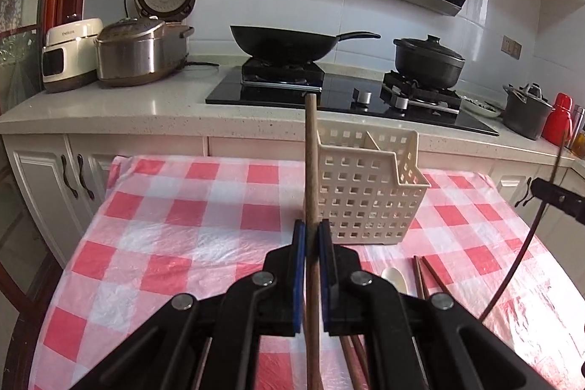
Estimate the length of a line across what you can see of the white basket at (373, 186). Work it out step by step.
Actual size ≈ 15.7 cm
Opposite edges: (374, 127), (374, 243)
Size in the image = 243 - 127 = 116 px
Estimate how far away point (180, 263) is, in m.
0.27
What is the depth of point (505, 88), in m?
0.75
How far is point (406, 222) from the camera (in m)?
0.33
